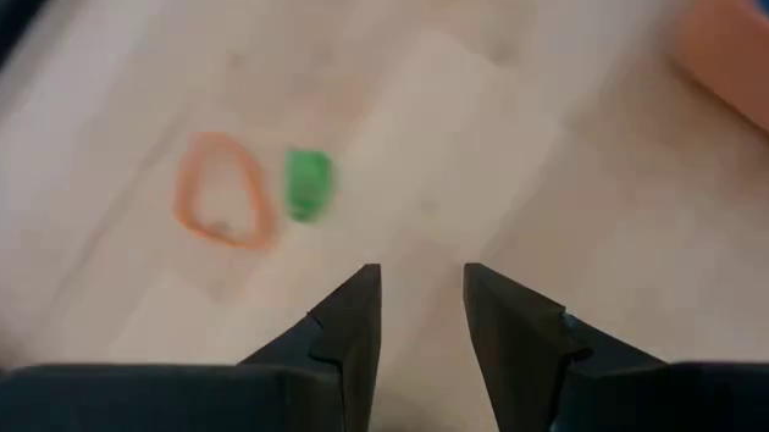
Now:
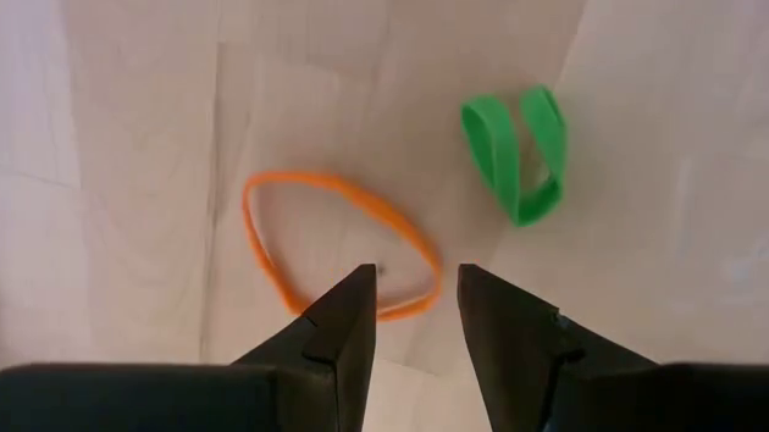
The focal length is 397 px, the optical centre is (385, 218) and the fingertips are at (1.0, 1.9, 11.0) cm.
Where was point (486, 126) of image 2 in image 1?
[292, 164]
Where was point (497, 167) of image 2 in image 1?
[294, 188]
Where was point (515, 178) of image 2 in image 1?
[302, 195]
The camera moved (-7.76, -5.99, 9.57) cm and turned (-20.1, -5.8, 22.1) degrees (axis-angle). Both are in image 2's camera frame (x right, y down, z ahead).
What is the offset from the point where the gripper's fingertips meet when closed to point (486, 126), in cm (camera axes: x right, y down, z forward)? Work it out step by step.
Same point in image 1: (292, 164)
Lens distortion: small
Without the rotation = (292, 164) rotated by (20.1, 5.8, -22.1) degrees = (283, 52)
Parallax in x = 283 − 486 = -203 px
Pixels from centre = 283 − 385 = -102 px
Depth = (focal length × move right − pixels from centre × move ahead) ÷ parallax = (397 × (-7.76) − (-102) × 9.57) ÷ (-203) = (-3080.72 − (-976.14)) ÷ (-203) = -2104.58 ÷ (-203) = 10.4 cm
Right of the camera = (x − centre x) × depth ÷ focal length = (486 − 385) × 10.4 ÷ 397 = 2.6 cm
Down from the camera = (y − centre y) × depth ÷ focal length = (126 − 218) × 10.4 ÷ 397 = -2.4 cm
Offset = (right, down, depth) − fingertips = (2.6, -2.4, 10.4) − (1.0, 1.9, 11.0) = (1.6, -4.3, -0.6) cm
If I closed now, would that point be between the fingertips? no
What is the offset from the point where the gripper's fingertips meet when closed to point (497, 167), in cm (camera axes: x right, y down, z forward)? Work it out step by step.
Same point in image 1: (294, 188)
Lens distortion: small
Without the rotation = (294, 188) rotated by (20.1, 5.8, -22.1) degrees = (297, 76)
Parallax in x = 297 − 497 = -200 px
Pixels from centre = 297 − 385 = -88 px
Depth = (focal length × move right − pixels from centre × move ahead) ÷ parallax = (397 × (-7.76) − (-88) × 9.57) ÷ (-200) = (-3080.72 − (-842.16)) ÷ (-200) = -2238.56 ÷ (-200) = 11.2 cm
Right of the camera = (x − centre x) × depth ÷ focal length = (497 − 385) × 11.2 ÷ 397 = 3.2 cm
Down from the camera = (y − centre y) × depth ÷ focal length = (167 − 218) × 11.2 ÷ 397 = -1.4 cm
Offset = (right, down, depth) − fingertips = (3.2, -1.4, 11.2) − (1.0, 1.9, 11.0) = (2.2, -3.3, 0.2) cm
If I closed now, would that point be between the fingertips? no
